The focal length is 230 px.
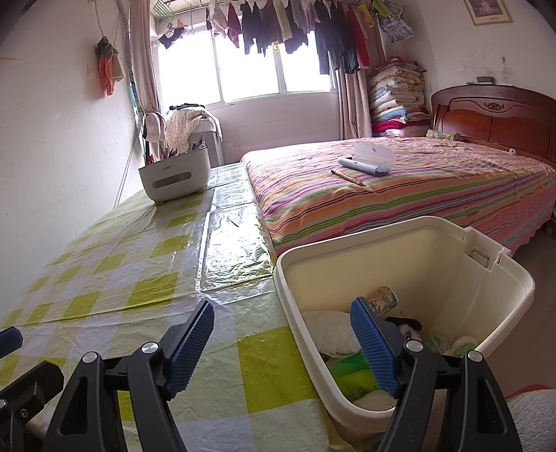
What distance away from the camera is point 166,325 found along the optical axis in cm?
15.4

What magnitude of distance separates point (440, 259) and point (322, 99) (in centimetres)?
299.8

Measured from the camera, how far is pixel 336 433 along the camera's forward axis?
72 millimetres

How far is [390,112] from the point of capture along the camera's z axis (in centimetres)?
221.5

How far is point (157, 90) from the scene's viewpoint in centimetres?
148.3

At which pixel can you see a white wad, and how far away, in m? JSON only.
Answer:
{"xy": [331, 331], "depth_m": 0.203}

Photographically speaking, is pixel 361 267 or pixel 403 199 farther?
pixel 403 199

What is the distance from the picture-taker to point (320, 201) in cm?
38.3

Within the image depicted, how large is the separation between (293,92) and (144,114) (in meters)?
1.864

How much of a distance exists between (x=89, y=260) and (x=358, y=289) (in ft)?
1.459

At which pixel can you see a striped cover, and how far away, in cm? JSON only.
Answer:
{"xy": [412, 197], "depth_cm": 40.2}

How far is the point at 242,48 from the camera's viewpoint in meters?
2.056

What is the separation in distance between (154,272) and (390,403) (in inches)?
11.18

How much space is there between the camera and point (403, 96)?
203.4 centimetres

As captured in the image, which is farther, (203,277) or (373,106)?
(373,106)

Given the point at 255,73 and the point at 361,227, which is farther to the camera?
the point at 255,73

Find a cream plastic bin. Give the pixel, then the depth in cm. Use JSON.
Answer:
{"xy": [412, 227], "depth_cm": 23.6}

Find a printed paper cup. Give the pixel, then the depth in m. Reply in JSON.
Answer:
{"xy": [384, 299], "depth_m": 0.232}

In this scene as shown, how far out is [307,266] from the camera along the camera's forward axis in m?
0.214

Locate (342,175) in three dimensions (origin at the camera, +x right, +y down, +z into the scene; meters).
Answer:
(0.138, -0.109, 0.474)

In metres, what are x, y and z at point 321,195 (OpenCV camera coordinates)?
(0.076, -0.054, 0.394)

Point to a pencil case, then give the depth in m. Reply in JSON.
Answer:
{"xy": [368, 162], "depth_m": 0.510}
